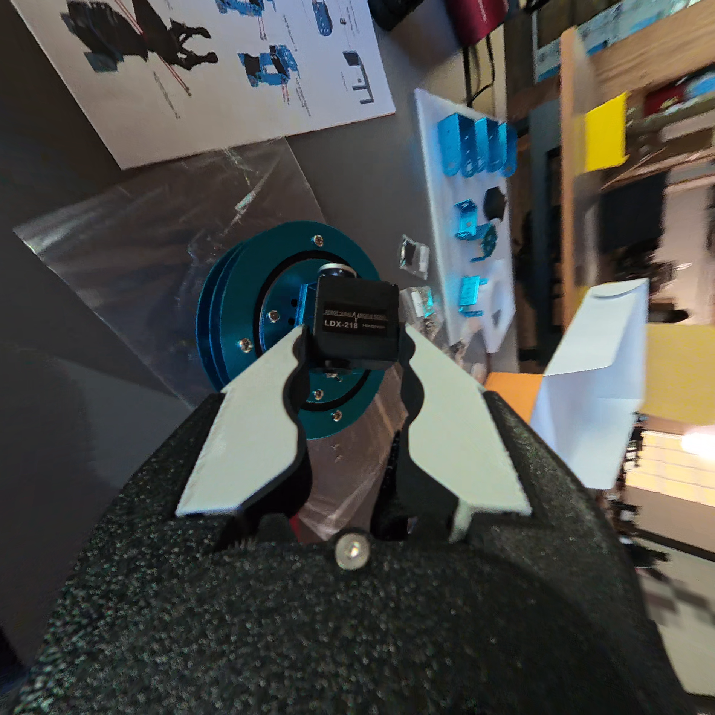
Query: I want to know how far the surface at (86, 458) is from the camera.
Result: Around 0.157 m.
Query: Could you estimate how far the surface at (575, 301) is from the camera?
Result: Around 1.129 m.
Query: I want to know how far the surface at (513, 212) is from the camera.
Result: Around 2.788 m.
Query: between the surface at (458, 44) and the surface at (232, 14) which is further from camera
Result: The surface at (458, 44).
